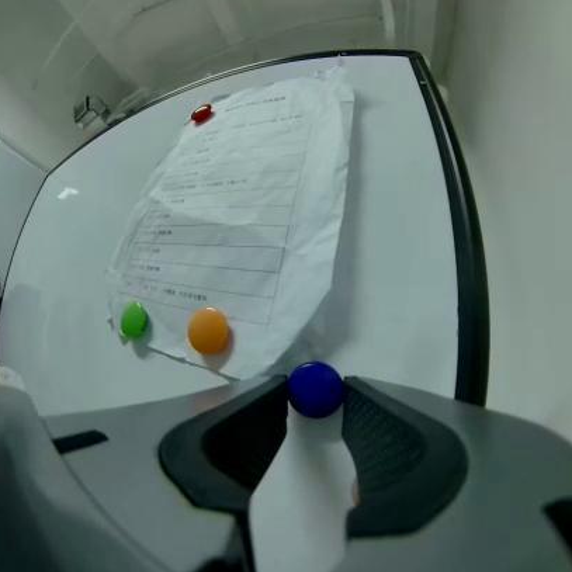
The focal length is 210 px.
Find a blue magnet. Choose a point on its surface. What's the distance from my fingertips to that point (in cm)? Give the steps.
Where the fingertips would meet: pixel (298, 376), depth ≈ 10.7 cm
Blue magnet: pixel (315, 390), depth ≈ 9.2 cm
Ahead = object depth - fingertip depth = 9.2 - 10.7 = -1.5 cm
Right of the fingertips ≈ 0.9 cm
Down from the fingertips ≈ 0.0 cm
Total distance = √(ahead² + right² + down²) = √((-1.5)² + 0.9² + 0.0²) = 1.7 cm
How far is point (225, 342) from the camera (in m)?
0.12
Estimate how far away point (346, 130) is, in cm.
14.8
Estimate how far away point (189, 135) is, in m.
0.20
